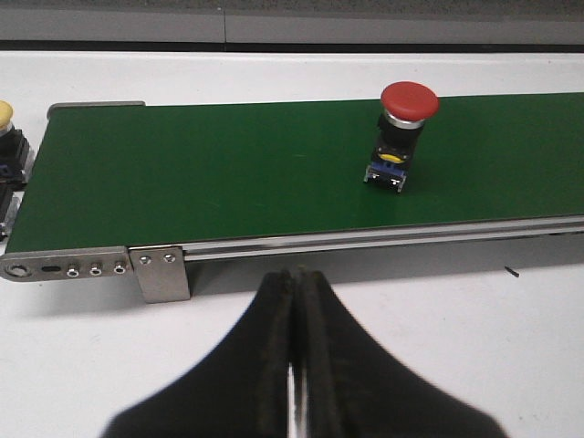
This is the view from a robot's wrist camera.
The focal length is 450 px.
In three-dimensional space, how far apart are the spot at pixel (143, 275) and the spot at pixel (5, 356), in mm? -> Just about 109 millimeters.
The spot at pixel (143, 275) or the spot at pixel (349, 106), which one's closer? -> The closer one is the spot at pixel (143, 275).
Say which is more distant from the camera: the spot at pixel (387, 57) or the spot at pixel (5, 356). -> The spot at pixel (387, 57) is farther.
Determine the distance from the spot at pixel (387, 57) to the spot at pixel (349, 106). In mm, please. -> Just about 233 millimeters.
